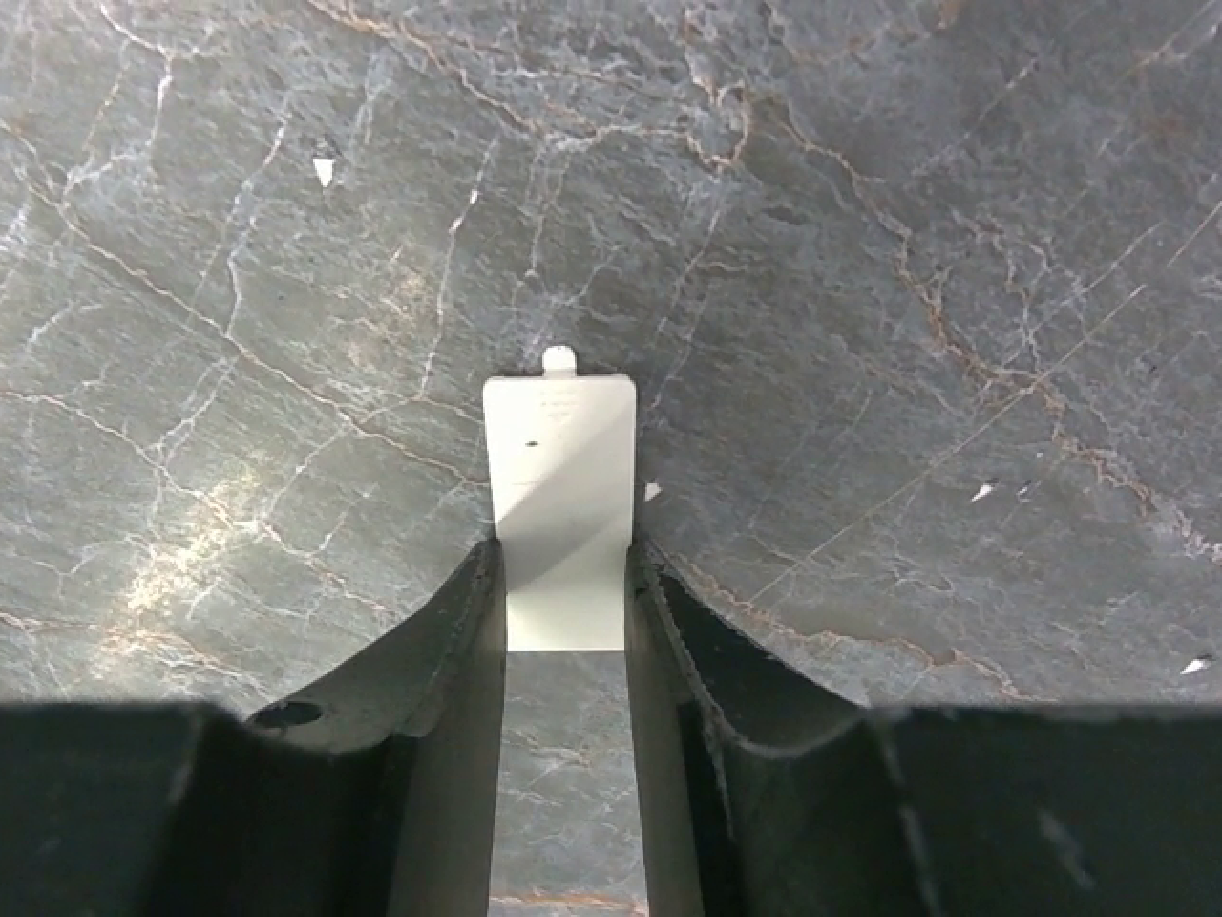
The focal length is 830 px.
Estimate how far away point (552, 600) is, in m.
0.16
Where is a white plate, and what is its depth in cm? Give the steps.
Pixel: (560, 478)
Opposite edges: (493, 500), (632, 500)
Span in the image = 632 - 493 = 139 px
Actual span ≈ 2.4 cm
Distance from the camera = focal length × actual span / span in the image = 830 × 2.4 / 139 = 14.3 cm
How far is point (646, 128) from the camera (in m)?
0.11
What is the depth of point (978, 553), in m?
0.15
